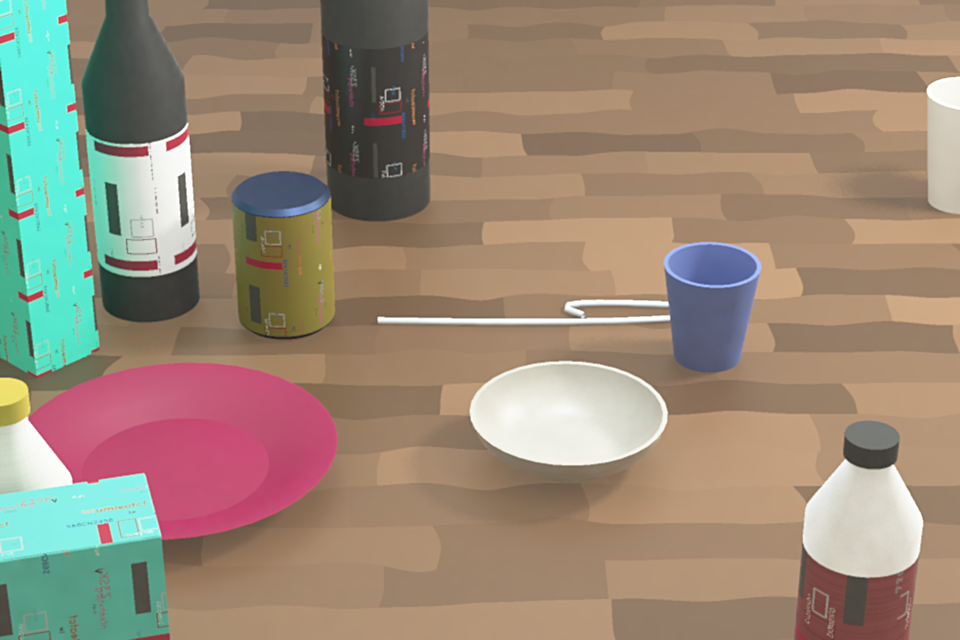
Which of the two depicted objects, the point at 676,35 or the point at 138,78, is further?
the point at 676,35

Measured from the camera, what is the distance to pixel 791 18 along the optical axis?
223.0 centimetres

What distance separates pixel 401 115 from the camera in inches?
70.24

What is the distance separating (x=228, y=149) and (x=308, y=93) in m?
0.141

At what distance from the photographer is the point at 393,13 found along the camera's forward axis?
1738mm

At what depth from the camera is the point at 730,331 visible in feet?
5.213

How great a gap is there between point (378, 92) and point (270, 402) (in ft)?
1.107

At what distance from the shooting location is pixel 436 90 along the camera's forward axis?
6.782 feet

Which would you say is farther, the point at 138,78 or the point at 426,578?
the point at 138,78

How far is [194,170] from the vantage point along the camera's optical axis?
6.274 ft

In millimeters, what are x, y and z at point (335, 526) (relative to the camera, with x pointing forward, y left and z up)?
(1435, 95, -136)

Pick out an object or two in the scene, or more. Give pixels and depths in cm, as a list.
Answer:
- bottle (860, 545): 119.6 cm
- can (283, 254): 161.1 cm

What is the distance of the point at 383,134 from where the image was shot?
178.7 cm

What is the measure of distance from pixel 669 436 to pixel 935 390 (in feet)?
0.684

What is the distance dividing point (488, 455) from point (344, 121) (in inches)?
15.63

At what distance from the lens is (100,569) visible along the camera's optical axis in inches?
44.96

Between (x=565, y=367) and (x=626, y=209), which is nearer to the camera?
(x=565, y=367)

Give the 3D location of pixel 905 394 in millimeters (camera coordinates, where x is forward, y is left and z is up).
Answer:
(1582, -309, -54)
